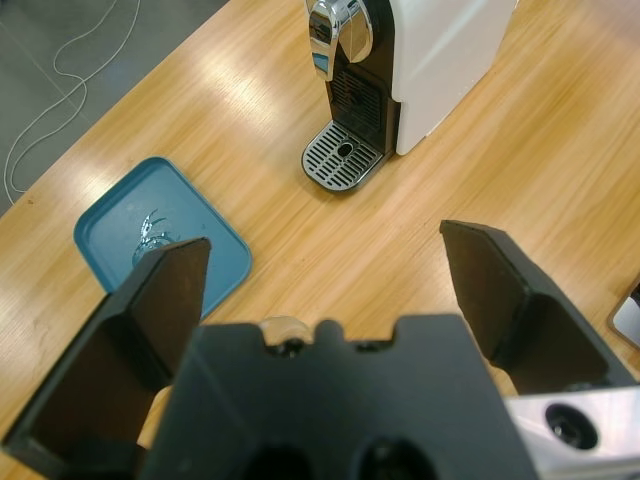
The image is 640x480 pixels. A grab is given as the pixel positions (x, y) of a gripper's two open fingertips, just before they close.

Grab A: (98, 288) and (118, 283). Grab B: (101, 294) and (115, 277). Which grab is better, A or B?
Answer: B

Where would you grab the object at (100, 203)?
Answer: [[180, 201], [206, 175]]

